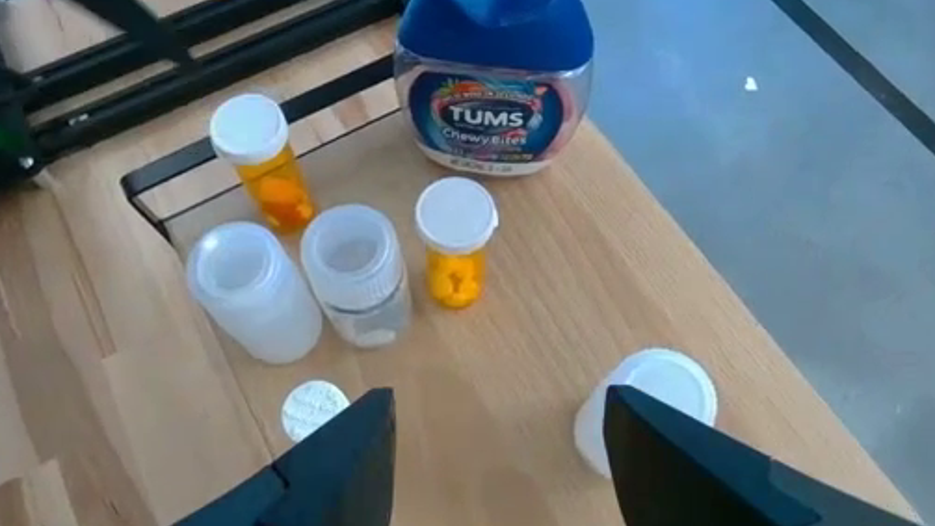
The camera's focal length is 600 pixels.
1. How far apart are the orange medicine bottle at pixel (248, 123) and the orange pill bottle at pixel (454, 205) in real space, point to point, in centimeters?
~8.2cm
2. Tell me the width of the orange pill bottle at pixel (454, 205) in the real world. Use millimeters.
~22mm
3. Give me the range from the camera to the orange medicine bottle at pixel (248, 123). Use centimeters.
~21.5cm
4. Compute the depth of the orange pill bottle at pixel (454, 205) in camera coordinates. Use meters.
~0.200m
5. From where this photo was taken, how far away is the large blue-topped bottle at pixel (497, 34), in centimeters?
~20.0cm
